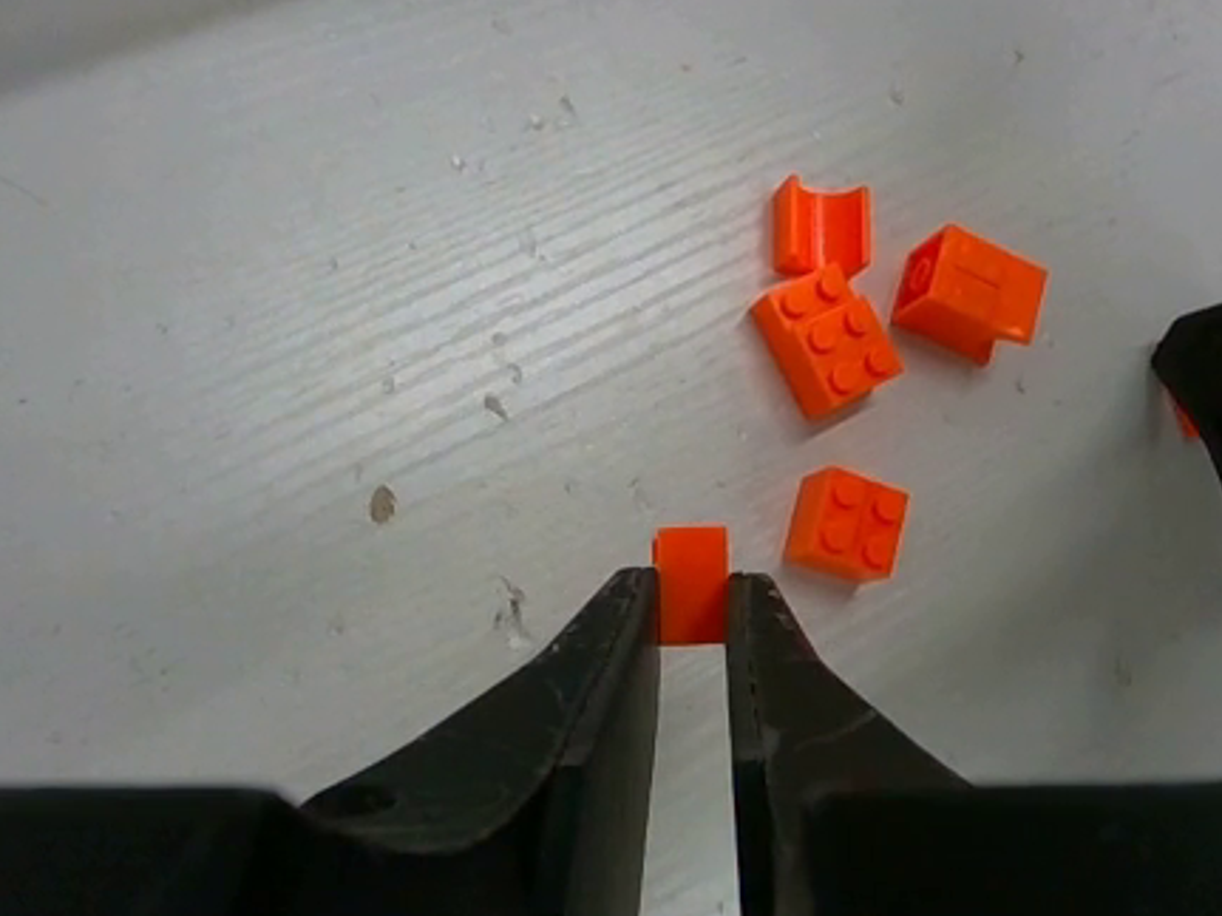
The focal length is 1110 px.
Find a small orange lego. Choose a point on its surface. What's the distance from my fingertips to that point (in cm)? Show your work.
Where the fingertips would meet: pixel (709, 596), depth ~ 14.9 cm
Small orange lego: pixel (968, 296), depth ~ 20.5 cm
Ahead = object depth - fingertip depth = 20.5 - 14.9 = 5.6 cm
Right of the fingertips ~ 4.6 cm
Down from the fingertips ~ -4.9 cm
Distance = sqrt(ahead**2 + right**2 + down**2) = sqrt(5.6**2 + 4.6**2 + (-4.9)**2) = 8.7 cm
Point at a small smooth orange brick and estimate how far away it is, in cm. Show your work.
Location: (684, 551)
Edge pixels: (690, 528), (690, 642)
Size in the image = 642 - 528 = 114 px
Real size ~ 1.6 cm
Depth = focal length * real size / size in the image = 1110 * 1.6 / 114 = 15.6 cm
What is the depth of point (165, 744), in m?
0.163
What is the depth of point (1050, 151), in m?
0.236
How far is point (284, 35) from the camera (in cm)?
18.7
